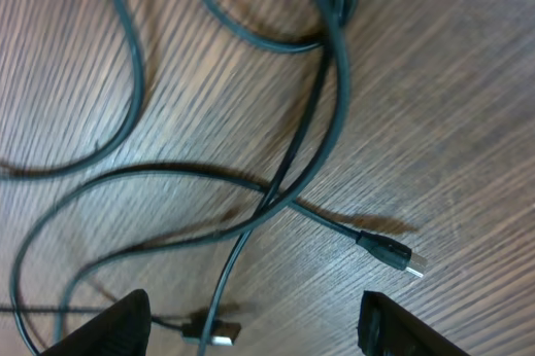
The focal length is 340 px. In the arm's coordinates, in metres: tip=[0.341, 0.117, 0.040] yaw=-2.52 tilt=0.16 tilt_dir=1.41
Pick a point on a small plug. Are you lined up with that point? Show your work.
Small plug: pixel (388, 250)
Spot straight below the gripper: (273, 211)
Gap right in the image ~ 0.046 m
Gap up in the image ~ -0.012 m
Image right, in the arm's axes = (cos(yaw), sin(yaw)) = (cos(-2.52), sin(-2.52)) = (-0.813, -0.582)
Image up, in the arm's axes = (-sin(yaw), cos(yaw)) = (0.582, -0.813)
Move = gap right * image right + gap up * image up = 0.046 * (-0.813, -0.582) + (-0.012) * (0.582, -0.813) = (-0.044, -0.017) m
Target = tip + move = (0.341, 0.117) + (-0.044, -0.017) = (0.297, 0.100) m
Distance to move = sqrt((-0.044)**2 + (-0.017)**2) = 0.047 m
Lined up (within 0.02 m)? 0.047 >= 0.02, so no
